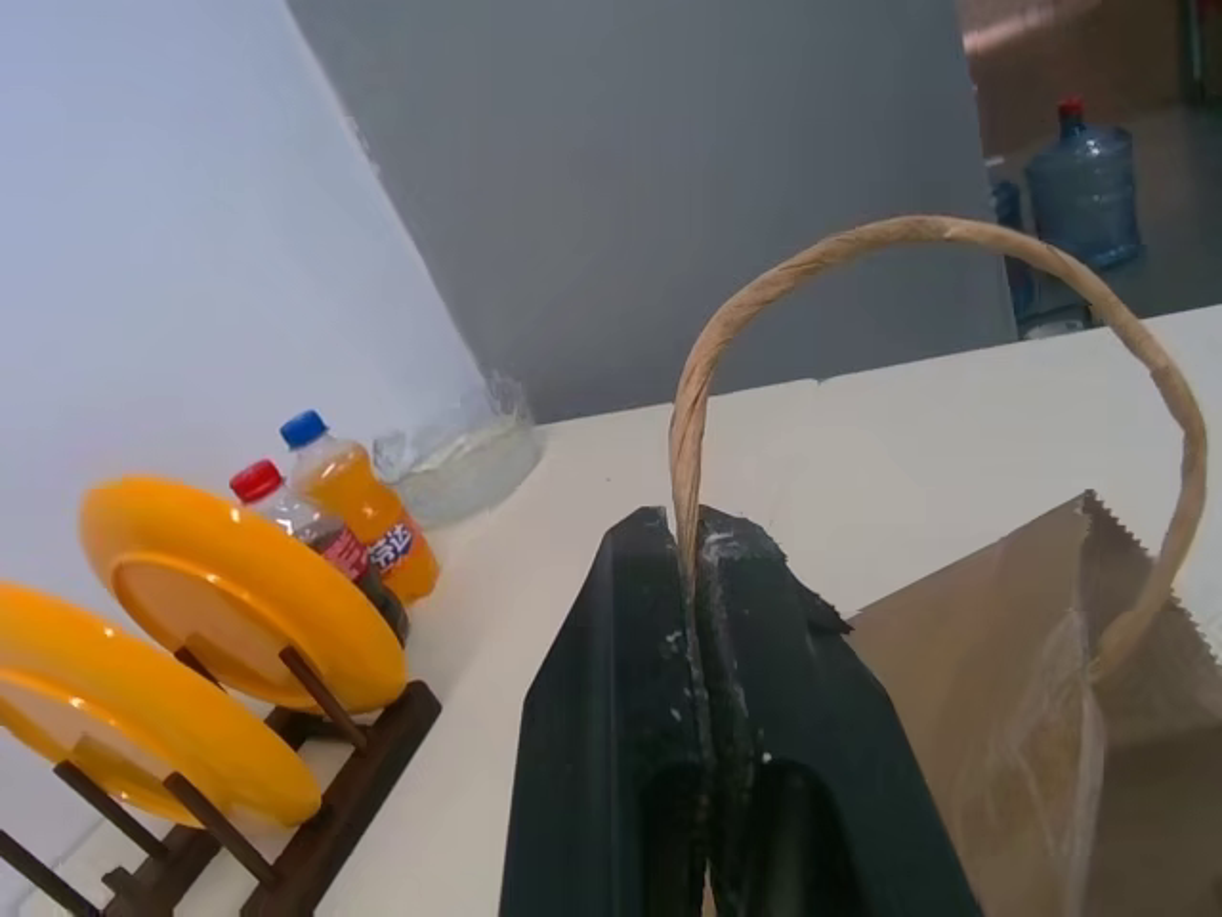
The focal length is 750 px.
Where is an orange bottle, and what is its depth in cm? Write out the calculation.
Location: (333, 472)
Edge pixels: (285, 423), (436, 580)
Apparent size = sqrt((436 - 285)^2 + (580 - 423)^2) = 218 px
True size ≈ 15.6 cm
Depth = focal length * true size / apparent size = 750 * 15.6 / 218 = 53.7 cm
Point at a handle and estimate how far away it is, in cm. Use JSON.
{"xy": [690, 482], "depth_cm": 9.1}
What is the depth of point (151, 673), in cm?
28.1
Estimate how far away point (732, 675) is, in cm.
6.3
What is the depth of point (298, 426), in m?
0.492
